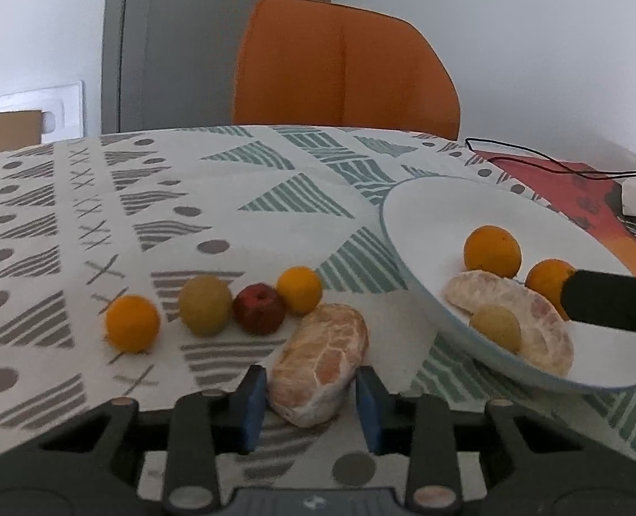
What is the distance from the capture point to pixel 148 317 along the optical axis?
0.164 meters

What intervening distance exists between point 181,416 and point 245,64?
57.5 cm

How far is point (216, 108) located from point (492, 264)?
1.526m

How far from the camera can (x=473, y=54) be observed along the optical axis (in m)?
0.984

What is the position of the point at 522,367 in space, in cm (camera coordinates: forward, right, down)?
(15.9, 8.8, 4.6)

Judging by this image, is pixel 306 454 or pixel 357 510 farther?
pixel 306 454

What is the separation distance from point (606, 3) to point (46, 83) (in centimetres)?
167.6

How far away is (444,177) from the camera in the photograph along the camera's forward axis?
29.9 centimetres

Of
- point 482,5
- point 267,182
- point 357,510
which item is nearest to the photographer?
point 357,510

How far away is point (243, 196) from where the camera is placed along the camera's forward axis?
0.289 metres

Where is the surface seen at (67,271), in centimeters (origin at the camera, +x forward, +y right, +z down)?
(18.7, -13.0, 0.6)

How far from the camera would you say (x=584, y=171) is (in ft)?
2.162

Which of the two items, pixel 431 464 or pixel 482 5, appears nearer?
pixel 431 464

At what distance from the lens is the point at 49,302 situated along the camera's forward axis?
169mm

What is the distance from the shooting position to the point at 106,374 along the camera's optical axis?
153 mm

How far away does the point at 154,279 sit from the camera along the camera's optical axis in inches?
7.81

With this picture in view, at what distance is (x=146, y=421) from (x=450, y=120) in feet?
2.629

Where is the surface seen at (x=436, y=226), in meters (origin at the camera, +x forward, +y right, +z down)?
(0.273, 0.080, -0.022)

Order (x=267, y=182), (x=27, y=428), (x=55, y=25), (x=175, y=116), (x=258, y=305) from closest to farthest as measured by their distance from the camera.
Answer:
1. (x=27, y=428)
2. (x=258, y=305)
3. (x=267, y=182)
4. (x=55, y=25)
5. (x=175, y=116)

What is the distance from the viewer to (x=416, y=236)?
24.9cm

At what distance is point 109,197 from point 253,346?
16.0cm

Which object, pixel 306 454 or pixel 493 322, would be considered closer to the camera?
pixel 306 454

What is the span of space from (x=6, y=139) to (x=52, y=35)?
1.305ft
